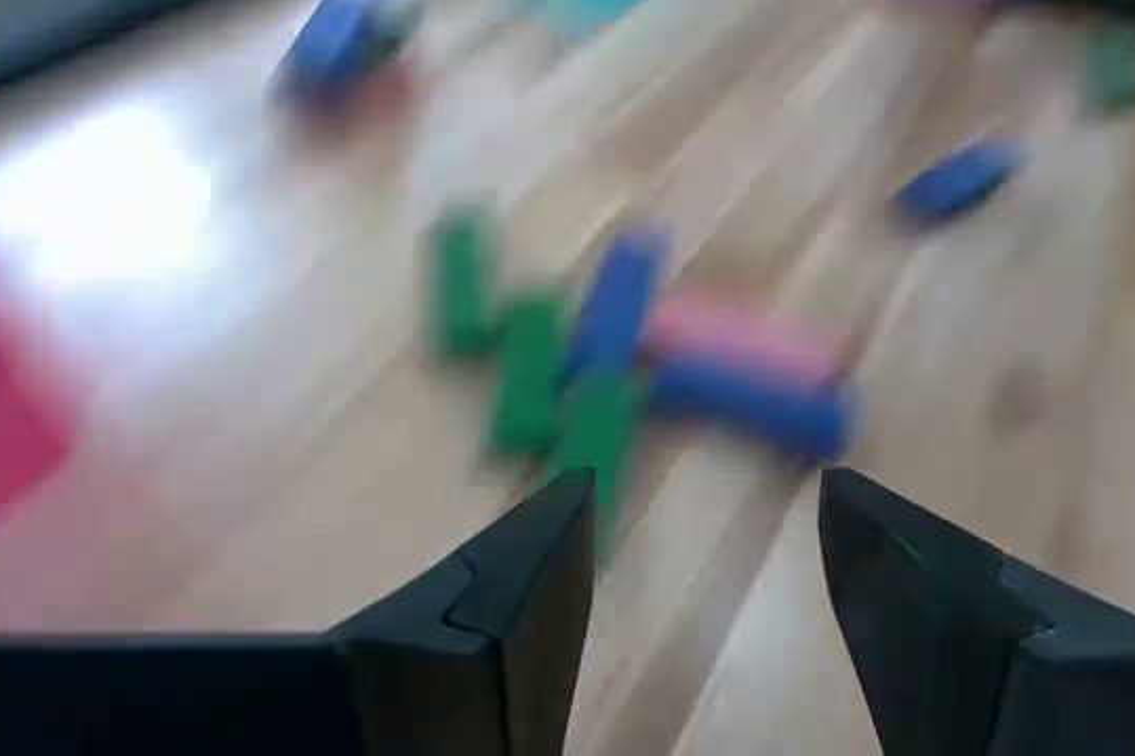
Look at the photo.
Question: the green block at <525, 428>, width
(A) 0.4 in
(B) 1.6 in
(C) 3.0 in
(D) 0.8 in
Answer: D

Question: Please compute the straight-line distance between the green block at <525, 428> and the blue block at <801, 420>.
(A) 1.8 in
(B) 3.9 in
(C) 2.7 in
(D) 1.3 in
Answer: B

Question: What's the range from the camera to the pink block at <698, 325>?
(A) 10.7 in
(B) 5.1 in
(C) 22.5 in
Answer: A

